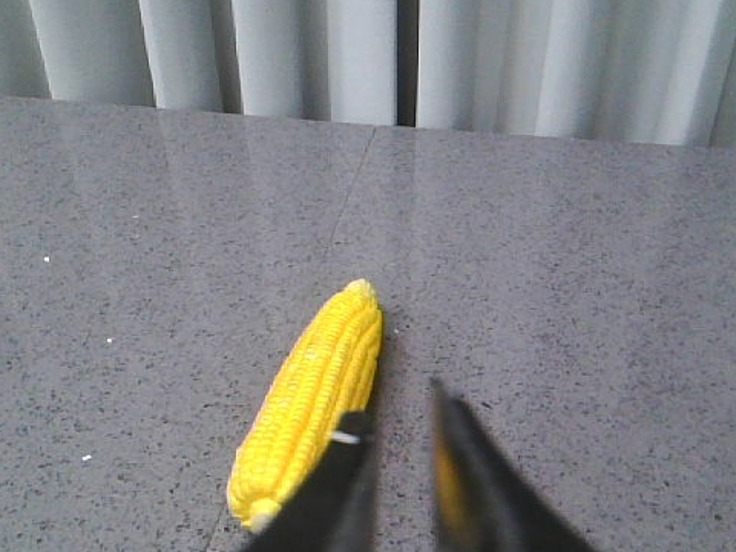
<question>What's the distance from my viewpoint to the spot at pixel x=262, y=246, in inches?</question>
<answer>~22 in.</answer>
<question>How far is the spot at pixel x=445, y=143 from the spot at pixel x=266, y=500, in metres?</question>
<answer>~0.44 m.</answer>
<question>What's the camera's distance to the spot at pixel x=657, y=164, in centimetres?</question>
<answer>~66 cm.</answer>
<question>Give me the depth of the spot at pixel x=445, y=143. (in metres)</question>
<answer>~0.69 m.</answer>
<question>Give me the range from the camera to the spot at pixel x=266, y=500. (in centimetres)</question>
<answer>~33 cm.</answer>
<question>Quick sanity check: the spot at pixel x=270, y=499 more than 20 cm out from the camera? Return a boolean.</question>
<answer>True</answer>
